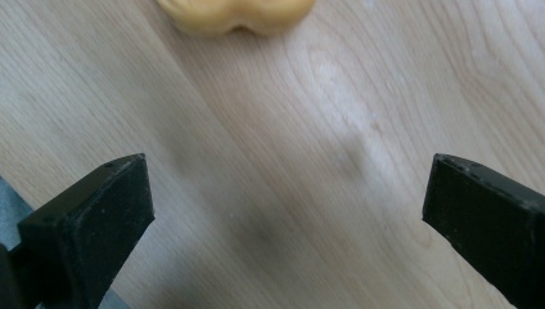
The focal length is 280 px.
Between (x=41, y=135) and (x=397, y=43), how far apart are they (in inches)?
5.75

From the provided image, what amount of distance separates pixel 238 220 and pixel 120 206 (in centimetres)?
5.6

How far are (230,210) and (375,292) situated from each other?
0.08 meters

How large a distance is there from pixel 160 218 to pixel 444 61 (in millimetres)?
136

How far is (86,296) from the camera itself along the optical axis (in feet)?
0.20

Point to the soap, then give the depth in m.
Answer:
(238, 16), 0.086 m

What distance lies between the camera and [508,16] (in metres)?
0.12

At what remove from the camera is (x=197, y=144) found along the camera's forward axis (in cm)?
11.3

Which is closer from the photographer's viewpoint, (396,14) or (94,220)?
(94,220)

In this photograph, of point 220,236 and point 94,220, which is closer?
point 94,220

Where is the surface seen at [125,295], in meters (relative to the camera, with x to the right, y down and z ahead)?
(-0.063, 0.061, 0.119)

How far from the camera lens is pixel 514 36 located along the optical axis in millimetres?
117

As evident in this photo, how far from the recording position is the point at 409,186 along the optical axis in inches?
4.84

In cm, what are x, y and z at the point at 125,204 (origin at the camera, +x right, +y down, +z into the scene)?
(-3.9, 1.3, 7.3)

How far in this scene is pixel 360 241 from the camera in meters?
0.12

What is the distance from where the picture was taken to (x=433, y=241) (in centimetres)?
12.7

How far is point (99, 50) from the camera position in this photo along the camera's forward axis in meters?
0.10
